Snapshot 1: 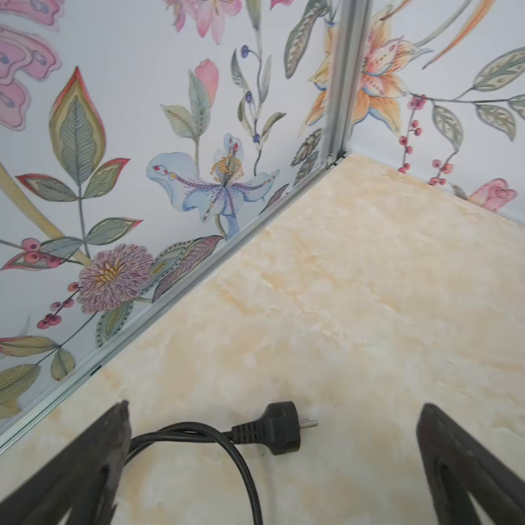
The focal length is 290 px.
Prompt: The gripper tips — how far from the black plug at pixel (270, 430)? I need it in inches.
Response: 6.7 inches

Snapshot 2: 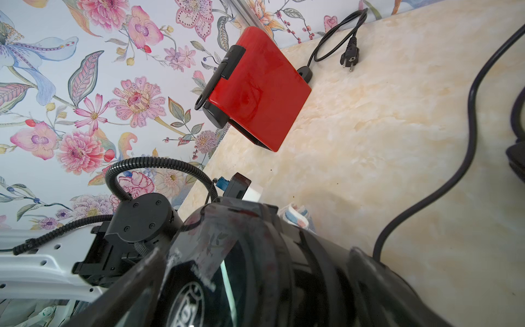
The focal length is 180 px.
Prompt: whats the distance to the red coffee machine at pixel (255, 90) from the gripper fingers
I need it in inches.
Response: 14.0 inches

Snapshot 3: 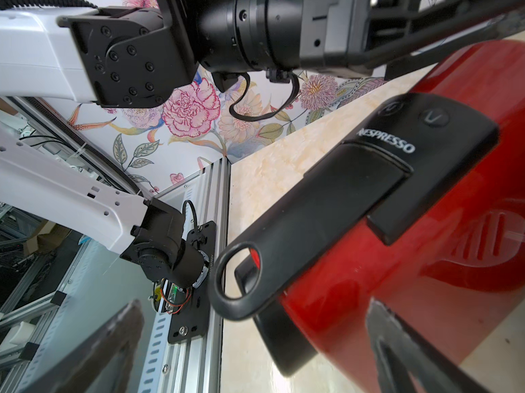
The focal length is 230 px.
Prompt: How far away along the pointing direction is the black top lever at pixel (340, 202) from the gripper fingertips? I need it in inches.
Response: 1.1 inches

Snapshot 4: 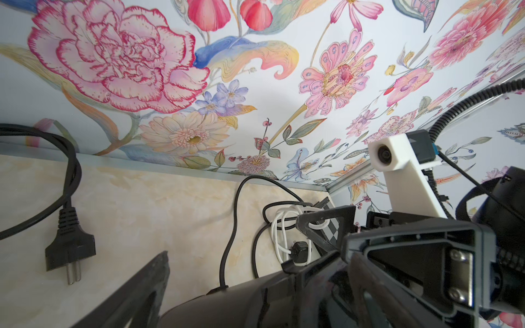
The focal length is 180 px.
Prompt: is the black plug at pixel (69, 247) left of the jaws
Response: yep

